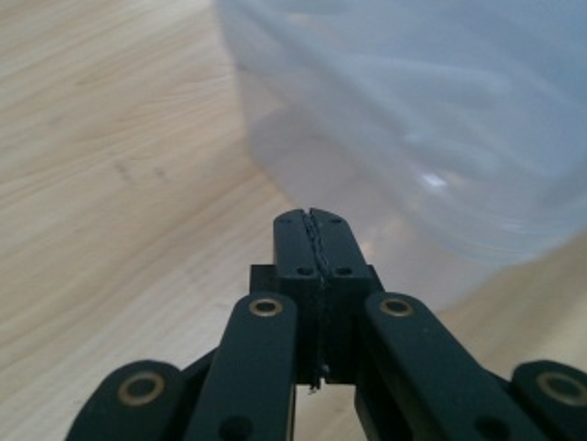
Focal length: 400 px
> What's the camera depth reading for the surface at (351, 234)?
The surface at (351, 234) sits about 10.3 cm away.
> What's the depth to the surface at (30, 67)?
About 30.9 cm.
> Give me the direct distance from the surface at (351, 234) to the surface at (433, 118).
They're about 21.8 cm apart.
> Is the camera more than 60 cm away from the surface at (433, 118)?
no
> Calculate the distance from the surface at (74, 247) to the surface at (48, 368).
7.1 cm or so.
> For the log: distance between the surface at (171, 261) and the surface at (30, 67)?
roughly 22.0 cm
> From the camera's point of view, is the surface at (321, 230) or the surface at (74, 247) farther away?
The surface at (74, 247) is more distant.
